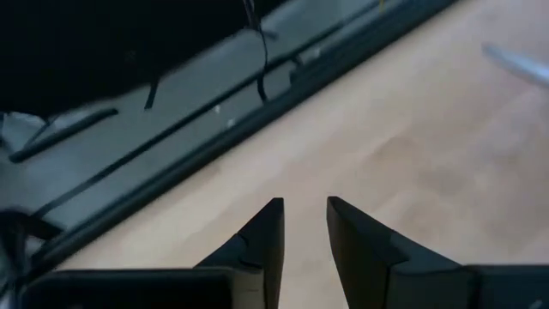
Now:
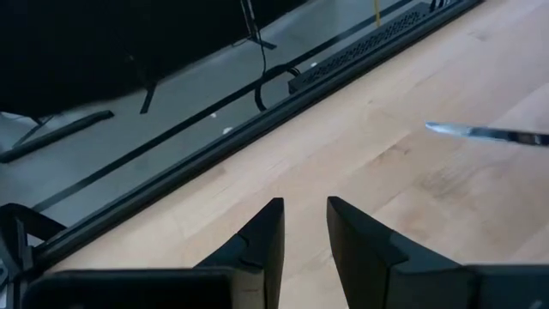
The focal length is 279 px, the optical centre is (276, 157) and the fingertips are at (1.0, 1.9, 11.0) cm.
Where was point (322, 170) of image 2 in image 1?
[322, 164]
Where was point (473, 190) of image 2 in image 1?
[477, 186]
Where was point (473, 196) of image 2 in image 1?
[476, 192]
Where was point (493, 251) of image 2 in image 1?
[496, 248]
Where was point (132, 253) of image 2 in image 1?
[132, 253]
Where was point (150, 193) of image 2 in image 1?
[152, 190]
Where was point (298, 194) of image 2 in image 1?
[297, 190]
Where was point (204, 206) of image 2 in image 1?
[203, 203]
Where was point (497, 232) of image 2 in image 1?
[501, 229]
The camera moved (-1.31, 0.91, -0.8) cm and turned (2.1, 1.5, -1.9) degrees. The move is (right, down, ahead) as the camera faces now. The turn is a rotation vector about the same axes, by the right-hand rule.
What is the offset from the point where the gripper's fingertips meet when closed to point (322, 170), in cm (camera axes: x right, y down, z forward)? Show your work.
Same point in image 1: (322, 164)
Lens distortion: small
Corrected for the turn = (322, 164) rotated by (-2.1, -1.5, 1.9) degrees = (314, 176)
Disparity in x = 314 - 322 = -8 px, too small to triangulate
Depth ≈ 32.2 cm
Right of the camera = (x - centre x) * depth / focal length = (322 - 276) * 32.2 / 279 = 5.3 cm
Down from the camera = (y - centre y) * depth / focal length = (170 - 157) * 32.2 / 279 = 1.5 cm
From the fingertips = (right, down, depth) - fingertips = (5.3, 1.5, 32.2) - (1.0, 1.9, 11.0) = (4.3, -0.4, 21.2) cm
Between the fingers? no
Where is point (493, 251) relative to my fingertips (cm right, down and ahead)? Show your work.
Same point in image 1: (496, 248)
Lens distortion: small
Corrected for the turn = (496, 248) rotated by (-2.1, -1.5, 1.9) degrees = (484, 265)
Disparity in y = 265 - 251 = 14 px
Pixels from centre = 265 - 157 = 108 px
Depth = (focal length * move down - pixels from centre * move ahead) / disparity = (279 * 0.91 - 108 * (-0.8)) / 14 = (253.89 - (-86.4)) / 14 = 340.29 / 14 = 24.3 cm
Right of the camera ≈ 19.2 cm
Down from the camera ≈ 8.3 cm
From the fingertips = (right, down, depth) - fingertips = (19.2, 8.3, 24.3) - (1.0, 1.9, 11.0) = (18.2, 6.4, 13.3) cm
Between the fingers? no
